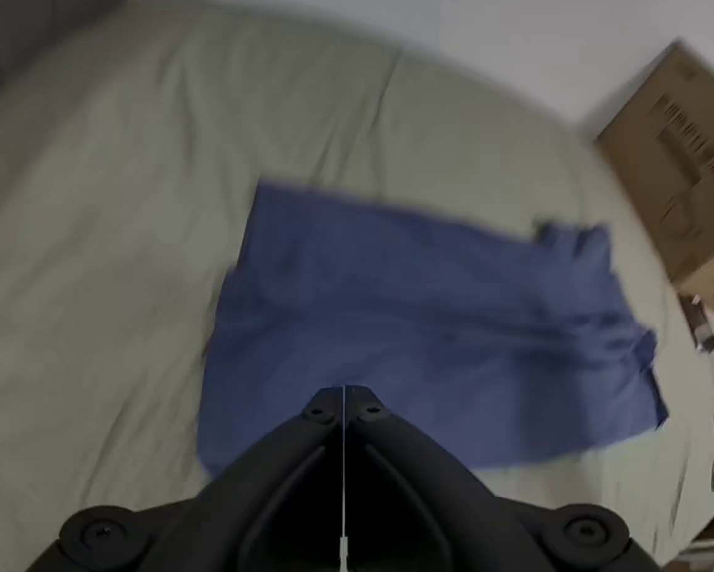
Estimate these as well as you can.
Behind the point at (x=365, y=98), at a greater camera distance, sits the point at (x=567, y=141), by 19.4 cm.
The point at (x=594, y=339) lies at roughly 39.8 cm from the camera.
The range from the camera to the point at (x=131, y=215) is 26.6 cm.
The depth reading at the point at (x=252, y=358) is 25.9 cm.
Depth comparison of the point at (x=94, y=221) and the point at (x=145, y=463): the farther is the point at (x=94, y=221).
